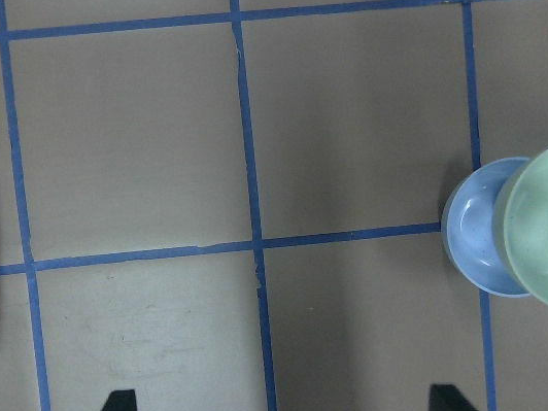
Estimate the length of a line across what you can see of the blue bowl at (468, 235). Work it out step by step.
True span ≈ 12.4 cm
Opposite edges: (485, 165), (485, 290)
Apparent span = 290 - 165 = 125 px
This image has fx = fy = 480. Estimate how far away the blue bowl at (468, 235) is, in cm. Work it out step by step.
Depth = focal length · true span / apparent span = 480 · 12.4 / 125 = 47.6 cm
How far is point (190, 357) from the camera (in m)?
0.509
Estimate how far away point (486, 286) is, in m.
0.477
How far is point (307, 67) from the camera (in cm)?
50.4
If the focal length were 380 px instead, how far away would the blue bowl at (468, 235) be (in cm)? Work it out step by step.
Depth = focal length · true span / apparent span = 380 · 12.4 / 125 = 37.7 cm
